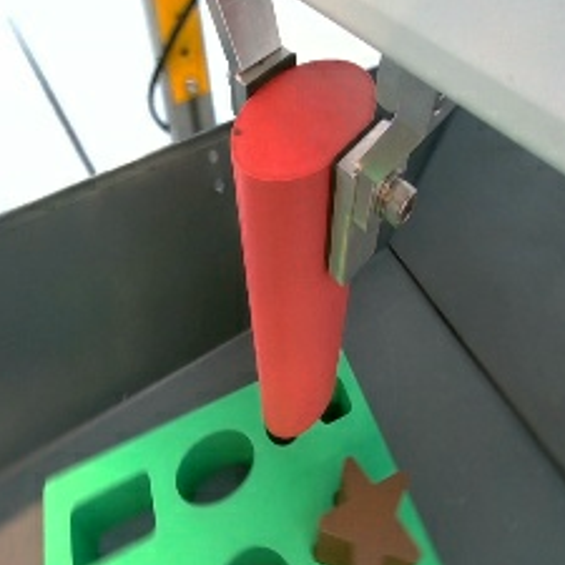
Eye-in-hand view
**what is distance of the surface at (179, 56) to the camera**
31.7 cm from the camera.

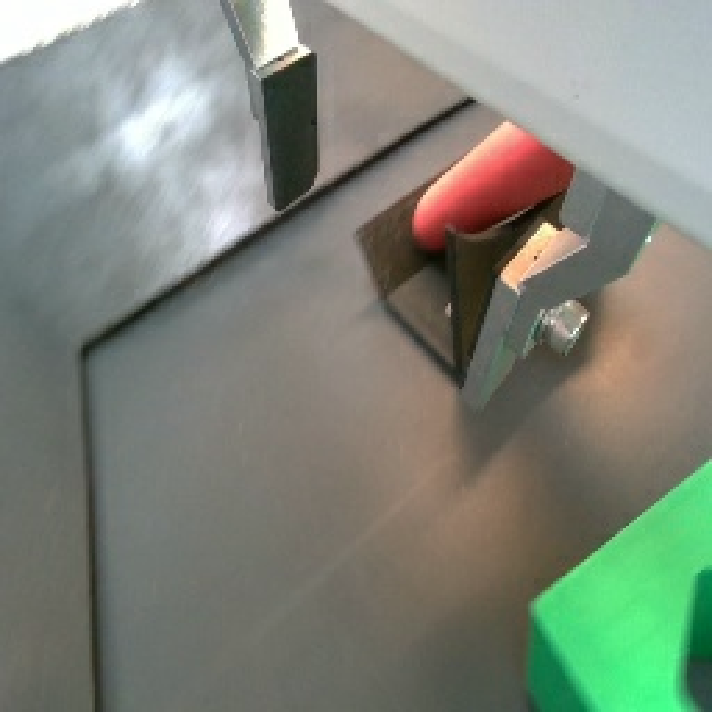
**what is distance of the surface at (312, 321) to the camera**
31.2 cm from the camera.

